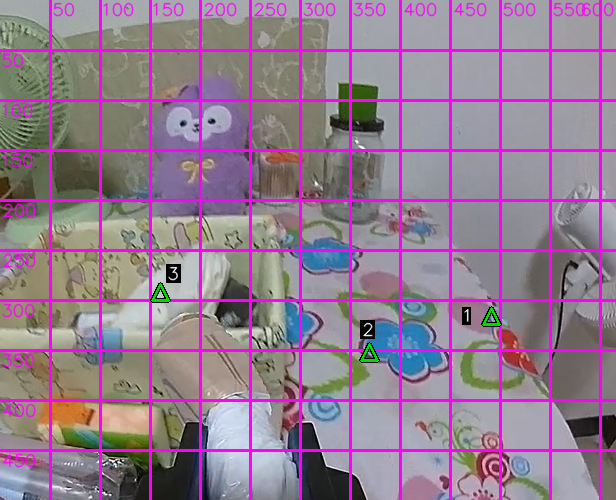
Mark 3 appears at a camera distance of 12 inches.
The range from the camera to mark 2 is 14 inches.
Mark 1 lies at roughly 16 inches from the camera.
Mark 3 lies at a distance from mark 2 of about 7 inches.
